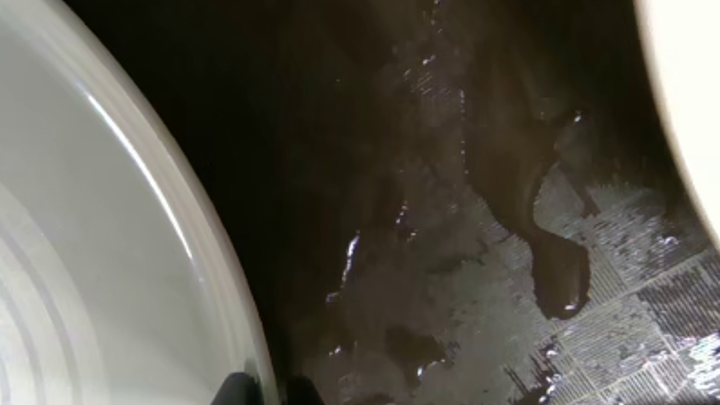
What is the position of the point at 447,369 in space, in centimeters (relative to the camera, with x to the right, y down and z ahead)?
(1.4, 2.7, 10.0)

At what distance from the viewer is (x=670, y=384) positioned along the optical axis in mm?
100

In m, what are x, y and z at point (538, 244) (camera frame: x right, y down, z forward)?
(0.026, 0.006, 0.092)

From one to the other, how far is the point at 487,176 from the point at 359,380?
40mm

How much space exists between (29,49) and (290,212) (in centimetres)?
4.8

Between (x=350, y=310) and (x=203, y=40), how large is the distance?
0.157 ft

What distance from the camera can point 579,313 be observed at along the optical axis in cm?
9.6

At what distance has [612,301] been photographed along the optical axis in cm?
9.5

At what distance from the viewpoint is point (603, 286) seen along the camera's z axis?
0.09 metres

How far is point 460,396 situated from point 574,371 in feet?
0.06

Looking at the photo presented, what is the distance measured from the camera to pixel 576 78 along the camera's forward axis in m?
0.08

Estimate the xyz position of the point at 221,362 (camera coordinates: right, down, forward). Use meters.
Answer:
(-0.025, 0.028, 0.102)

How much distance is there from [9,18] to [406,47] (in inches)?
2.36

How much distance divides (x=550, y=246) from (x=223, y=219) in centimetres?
5.0

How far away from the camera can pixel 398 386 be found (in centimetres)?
10.1

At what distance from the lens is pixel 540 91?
85 mm

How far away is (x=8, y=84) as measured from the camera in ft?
0.28

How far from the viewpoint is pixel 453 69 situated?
0.08 meters
